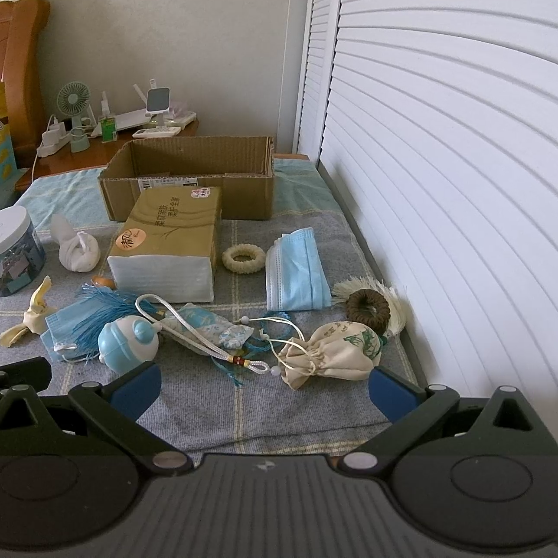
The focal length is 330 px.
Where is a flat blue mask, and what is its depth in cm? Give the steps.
Location: (297, 270)
Edges: (265, 271), (322, 268)
Size in the image = sqrt((322 - 265)^2 + (271 - 268)^2) = 57 px
True size: about 5.3 cm
Distance = focal length * true size / size in the image = 330 * 5.3 / 57 = 30.7 cm
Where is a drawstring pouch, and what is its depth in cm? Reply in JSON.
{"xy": [331, 350], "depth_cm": 23.4}
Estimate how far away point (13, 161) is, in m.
0.726
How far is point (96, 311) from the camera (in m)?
0.259
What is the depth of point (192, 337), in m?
0.255
